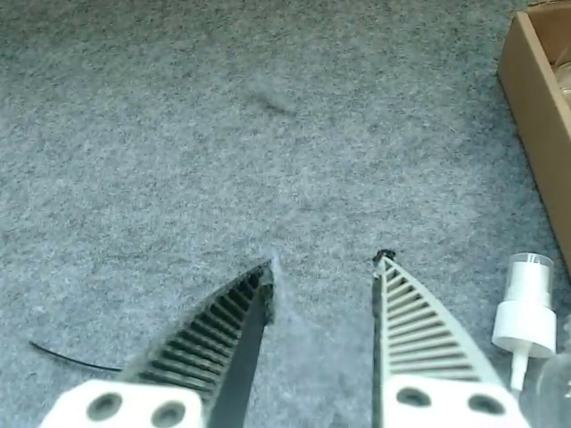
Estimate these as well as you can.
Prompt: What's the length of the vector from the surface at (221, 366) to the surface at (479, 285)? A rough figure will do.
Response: 0.15 meters.

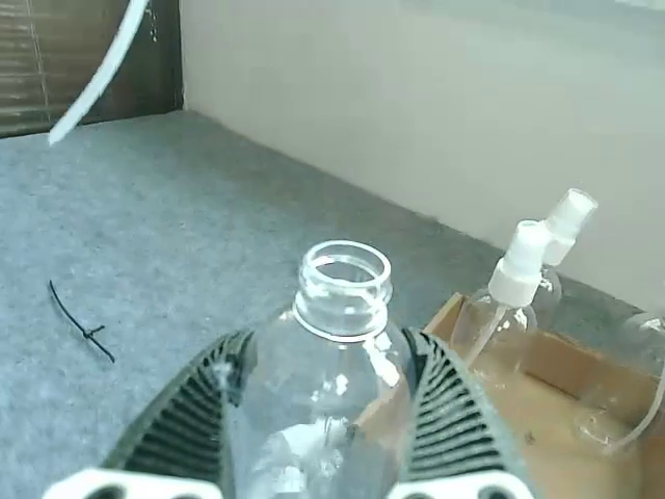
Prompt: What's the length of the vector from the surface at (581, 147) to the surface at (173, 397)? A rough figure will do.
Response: 0.41 meters.

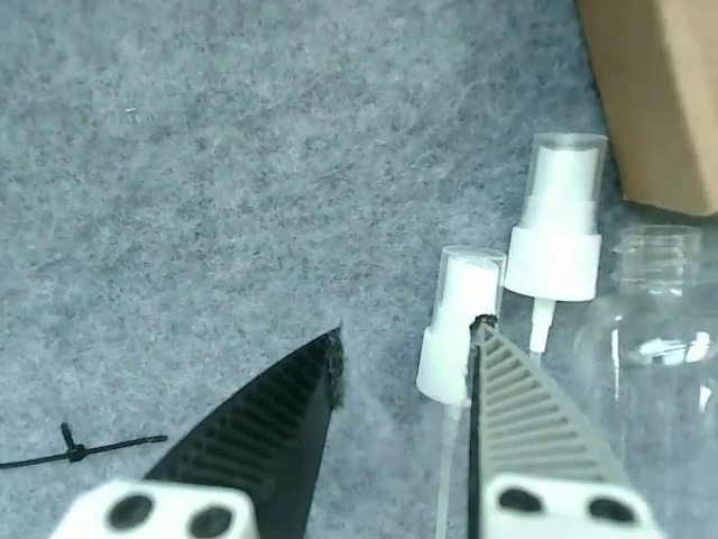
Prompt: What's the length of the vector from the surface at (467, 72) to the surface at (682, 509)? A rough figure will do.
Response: 0.15 meters.

